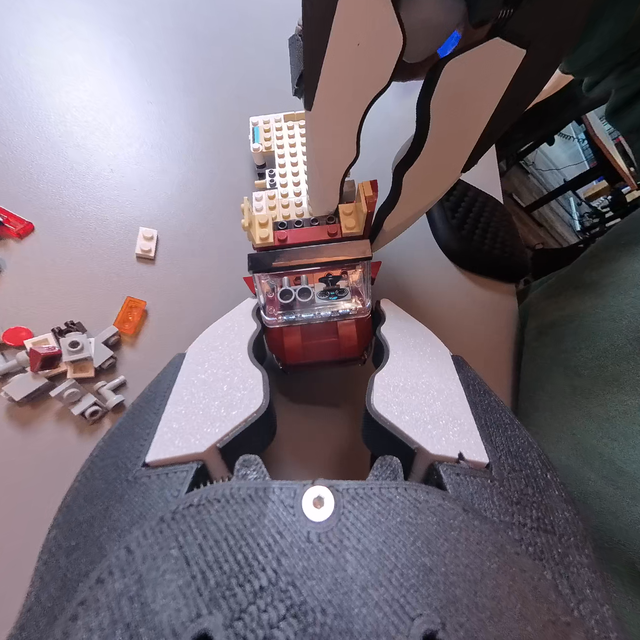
- which farther the spot at pixel (560, 280) or the spot at pixel (106, 340): the spot at pixel (560, 280)
- shallower of the spot at pixel (140, 407) and the spot at pixel (397, 80): the spot at pixel (140, 407)
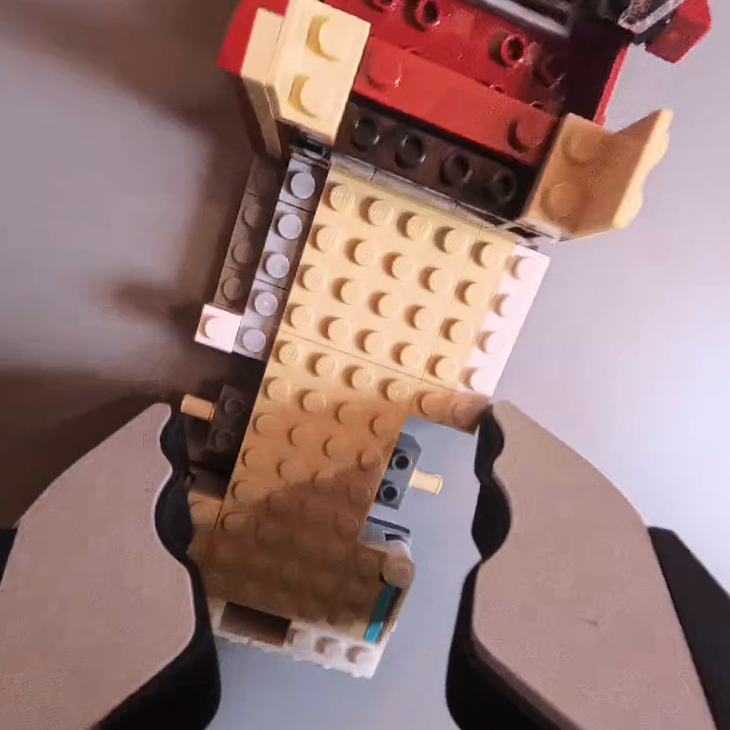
- which farther the spot at pixel (2, 289) or the spot at pixel (385, 95): the spot at pixel (2, 289)
- shallower of the spot at pixel (82, 120) and the spot at pixel (712, 409): the spot at pixel (82, 120)
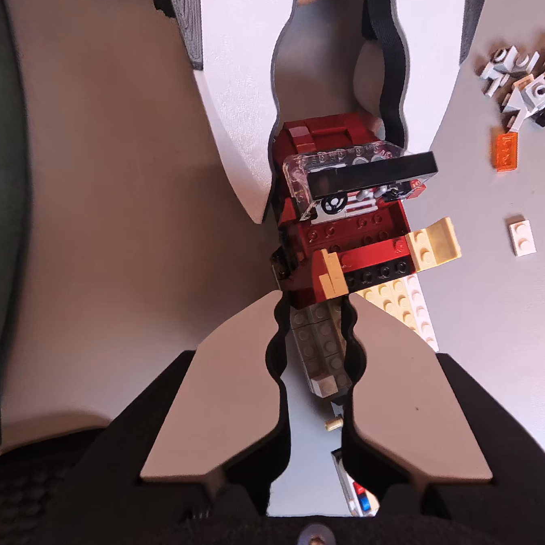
- which farther the spot at pixel (132, 339) or the spot at pixel (167, 2): the spot at pixel (132, 339)
- shallower of the spot at pixel (395, 135) and the spot at pixel (291, 412): the spot at pixel (395, 135)
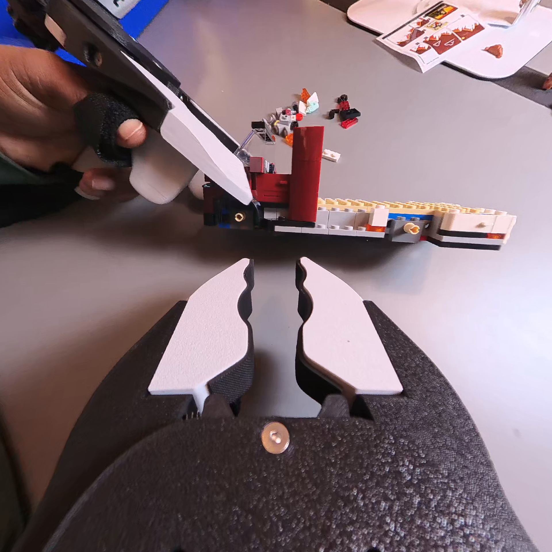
- which farther the spot at pixel (201, 446) or the spot at pixel (429, 87): the spot at pixel (429, 87)
- shallower of the spot at pixel (324, 70) and the spot at pixel (55, 293): the spot at pixel (55, 293)
